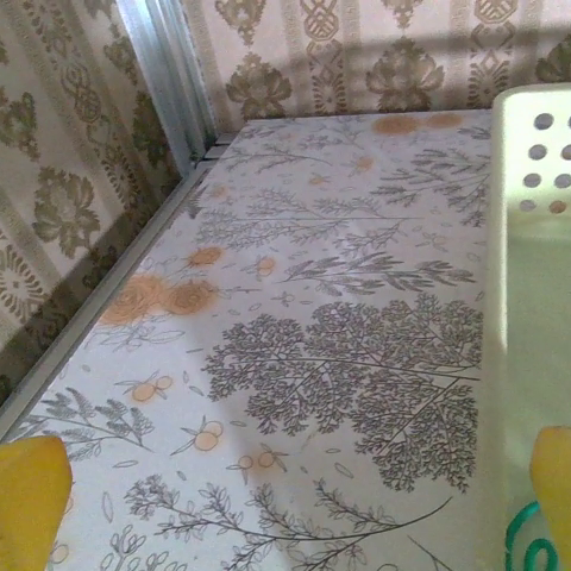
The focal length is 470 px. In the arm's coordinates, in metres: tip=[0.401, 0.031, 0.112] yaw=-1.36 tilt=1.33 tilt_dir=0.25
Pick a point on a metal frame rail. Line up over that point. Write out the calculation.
Metal frame rail: at (167, 71)
Going straight down, the gripper lands: below the image
Gap right in the image ≈ -0.122 m
Gap up in the image ≈ 0.422 m
Image right, in the arm's axes = (cos(yaw), sin(yaw)) = (cos(-1.36), sin(-1.36)) = (0.209, -0.978)
Image up, in the arm's axes = (-sin(yaw), cos(yaw)) = (0.978, 0.209)
Move = gap right · image right + gap up · image up = -0.122 · (0.209, -0.978) + 0.422 · (0.978, 0.209) = (0.387, 0.208) m
Target = tip + move = (0.401, 0.031) + (0.387, 0.208) = (0.788, 0.239) m
Distance to move = √(0.387² + 0.208²) = 0.439 m
Lined up to begin with (within 0.02 m)? 0.439 ≥ 0.02, so no
